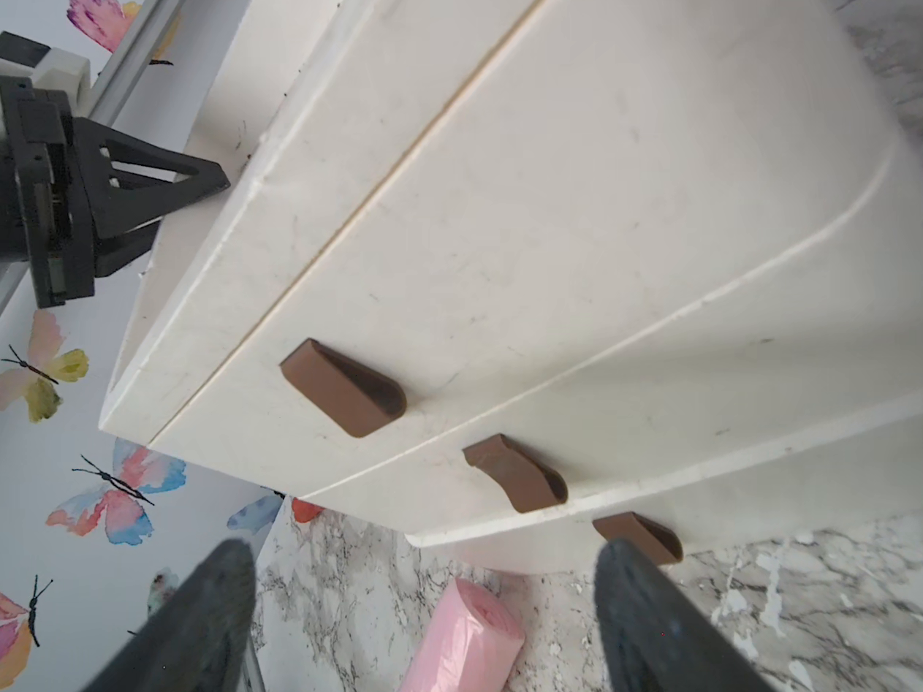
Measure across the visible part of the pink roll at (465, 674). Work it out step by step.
Actual size ≈ 4.9 cm
Opposite edges: (417, 652), (501, 691)
Size in pixels = √((501 - 417)² + (691 - 652)²) = 93 px
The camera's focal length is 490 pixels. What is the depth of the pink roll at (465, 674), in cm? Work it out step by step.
Distance = focal length · actual size / size in pixels = 490 · 4.9 / 93 = 25.8 cm
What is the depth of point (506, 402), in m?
0.155
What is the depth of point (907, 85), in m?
0.249
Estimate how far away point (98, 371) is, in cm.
59.6
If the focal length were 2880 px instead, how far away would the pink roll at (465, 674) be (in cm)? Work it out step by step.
Distance = focal length · actual size / size in pixels = 2880 · 4.9 / 93 = 151.7 cm
